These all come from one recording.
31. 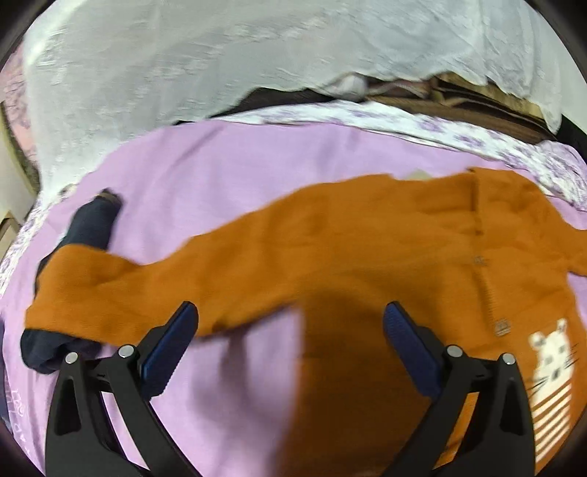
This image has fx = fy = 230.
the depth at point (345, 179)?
247 mm

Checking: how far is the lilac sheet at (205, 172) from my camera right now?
291 mm

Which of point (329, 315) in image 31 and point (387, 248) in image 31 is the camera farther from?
point (387, 248) in image 31

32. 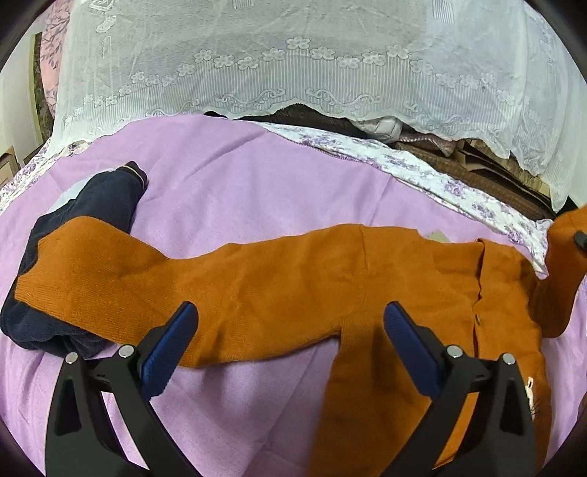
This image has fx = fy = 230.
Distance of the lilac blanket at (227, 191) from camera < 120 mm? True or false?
false

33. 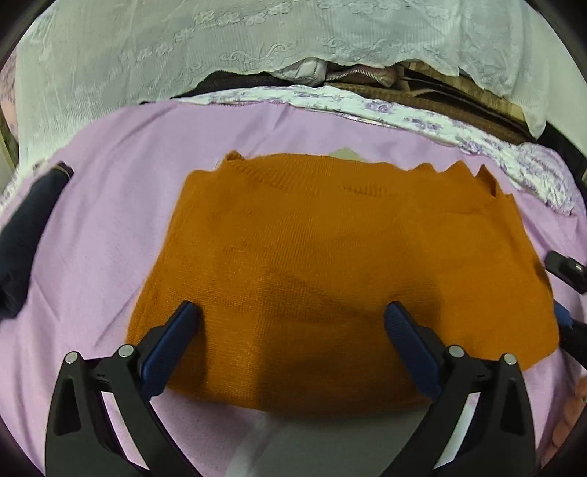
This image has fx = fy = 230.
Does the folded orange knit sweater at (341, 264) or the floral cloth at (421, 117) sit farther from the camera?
the floral cloth

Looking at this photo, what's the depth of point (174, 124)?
295 mm

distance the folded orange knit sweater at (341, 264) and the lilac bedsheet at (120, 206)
220 mm

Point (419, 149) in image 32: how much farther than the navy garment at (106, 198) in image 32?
288 mm

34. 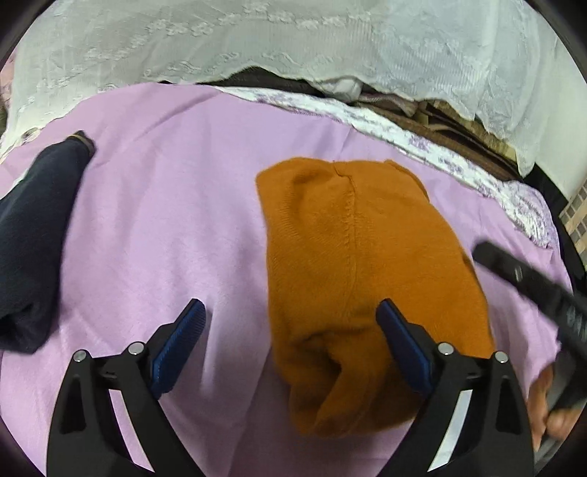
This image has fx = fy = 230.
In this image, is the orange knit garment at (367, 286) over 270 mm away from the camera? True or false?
false

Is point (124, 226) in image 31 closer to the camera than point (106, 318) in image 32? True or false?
false

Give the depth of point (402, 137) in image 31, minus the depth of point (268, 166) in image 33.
94 mm

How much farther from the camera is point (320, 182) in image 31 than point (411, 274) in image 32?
46 mm

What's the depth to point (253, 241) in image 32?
224 mm

